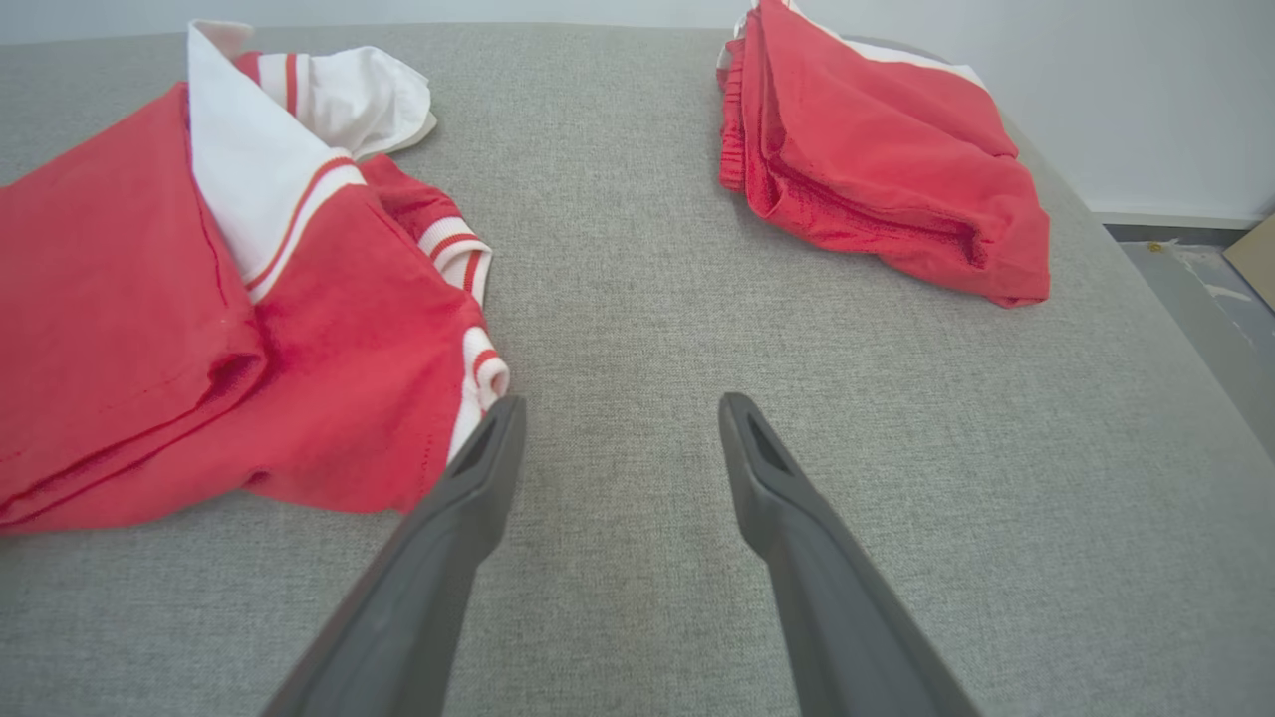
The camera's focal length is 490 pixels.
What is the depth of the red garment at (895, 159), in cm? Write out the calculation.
Actual span ~ 15.2 cm
Edges: (726, 95), (1047, 217)
Span in pixels = sqrt((1047 - 726)**2 + (217 - 95)**2) = 343 px
Depth = focal length * actual span / span in pixels = 490 * 15.2 / 343 = 21.7 cm
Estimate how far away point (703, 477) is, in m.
0.167
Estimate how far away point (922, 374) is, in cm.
19.3
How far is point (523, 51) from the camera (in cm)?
30.2
